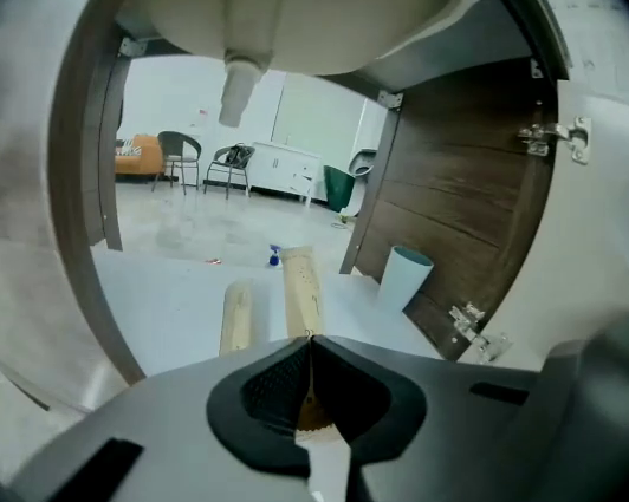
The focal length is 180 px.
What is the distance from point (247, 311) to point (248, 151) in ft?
7.535

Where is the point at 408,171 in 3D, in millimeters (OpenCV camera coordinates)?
(225, -189, 381)

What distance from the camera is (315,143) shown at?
2863 millimetres

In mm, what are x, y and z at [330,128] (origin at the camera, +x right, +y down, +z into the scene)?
(303, -2198, 2820)

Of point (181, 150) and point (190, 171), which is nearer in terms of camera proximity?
point (181, 150)

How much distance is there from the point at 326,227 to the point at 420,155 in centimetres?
144.7

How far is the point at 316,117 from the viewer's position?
2.658 metres

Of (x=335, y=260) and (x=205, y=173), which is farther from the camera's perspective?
(x=205, y=173)

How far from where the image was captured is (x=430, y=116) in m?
0.307

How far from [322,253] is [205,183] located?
96.76 inches

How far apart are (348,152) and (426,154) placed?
129.91 inches

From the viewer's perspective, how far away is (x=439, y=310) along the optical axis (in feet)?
0.925

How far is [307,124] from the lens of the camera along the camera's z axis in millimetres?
2676

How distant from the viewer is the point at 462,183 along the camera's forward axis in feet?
0.838

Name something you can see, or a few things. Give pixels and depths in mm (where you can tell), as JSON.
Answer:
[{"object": "long beige stick", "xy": [300, 291]}, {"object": "pale blue cup", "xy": [404, 276], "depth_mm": 295}, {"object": "drain pipe", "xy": [238, 87]}]

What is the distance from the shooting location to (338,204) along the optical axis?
2793 millimetres

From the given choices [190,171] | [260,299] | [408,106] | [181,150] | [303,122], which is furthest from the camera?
[303,122]

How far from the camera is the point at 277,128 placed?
254.5cm
